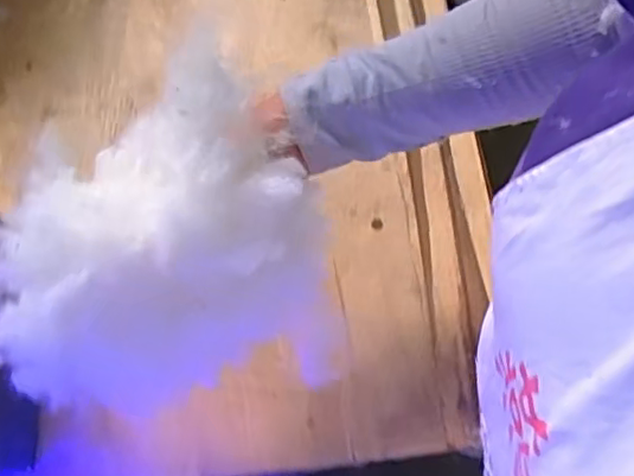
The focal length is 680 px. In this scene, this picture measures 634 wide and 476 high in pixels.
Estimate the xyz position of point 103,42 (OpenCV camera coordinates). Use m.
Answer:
(-0.197, -0.181, 0.624)

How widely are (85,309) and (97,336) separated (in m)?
0.021

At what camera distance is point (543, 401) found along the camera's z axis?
23.8cm

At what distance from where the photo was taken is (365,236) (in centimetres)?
55.9

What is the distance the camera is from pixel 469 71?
0.371 meters

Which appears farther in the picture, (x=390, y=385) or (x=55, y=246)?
(x=390, y=385)

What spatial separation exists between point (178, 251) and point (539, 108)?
0.224m

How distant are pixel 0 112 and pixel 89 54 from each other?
0.096m

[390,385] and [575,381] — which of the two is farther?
[390,385]

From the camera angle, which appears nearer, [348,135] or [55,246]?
[55,246]

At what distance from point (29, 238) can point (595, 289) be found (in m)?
0.237

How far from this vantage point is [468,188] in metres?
0.568

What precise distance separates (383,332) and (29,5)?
0.441 metres

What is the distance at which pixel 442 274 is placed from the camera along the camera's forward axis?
549 millimetres

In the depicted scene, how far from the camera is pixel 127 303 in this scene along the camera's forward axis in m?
0.327

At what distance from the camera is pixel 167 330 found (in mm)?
345

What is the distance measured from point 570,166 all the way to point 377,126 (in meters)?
0.171

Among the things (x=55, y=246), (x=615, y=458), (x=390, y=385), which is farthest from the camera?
(x=390, y=385)

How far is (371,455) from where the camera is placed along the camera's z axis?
49.6cm

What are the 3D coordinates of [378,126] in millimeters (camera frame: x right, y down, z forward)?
(35, -64, 387)

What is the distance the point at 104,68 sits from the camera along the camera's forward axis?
0.613 metres

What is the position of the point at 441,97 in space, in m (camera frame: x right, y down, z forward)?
(0.069, -0.078, 0.376)

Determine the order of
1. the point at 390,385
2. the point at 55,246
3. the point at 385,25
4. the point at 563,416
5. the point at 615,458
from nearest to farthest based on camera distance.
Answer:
the point at 615,458, the point at 563,416, the point at 55,246, the point at 390,385, the point at 385,25
